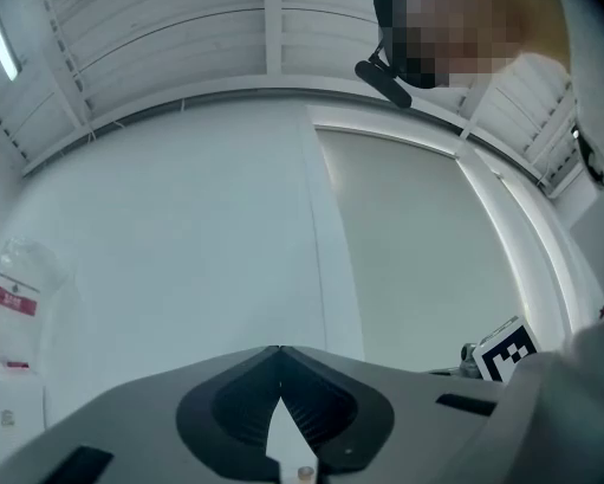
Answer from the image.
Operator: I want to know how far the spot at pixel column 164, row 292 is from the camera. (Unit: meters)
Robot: approx. 0.397m
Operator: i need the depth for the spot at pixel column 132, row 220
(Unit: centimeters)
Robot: approx. 51.3cm
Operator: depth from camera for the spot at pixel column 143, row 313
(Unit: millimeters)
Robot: approx. 357mm
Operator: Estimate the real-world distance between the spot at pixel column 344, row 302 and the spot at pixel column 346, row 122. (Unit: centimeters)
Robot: approx. 142.9cm
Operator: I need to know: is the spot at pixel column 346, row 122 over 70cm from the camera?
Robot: yep
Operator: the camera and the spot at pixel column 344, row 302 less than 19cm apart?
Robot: nope
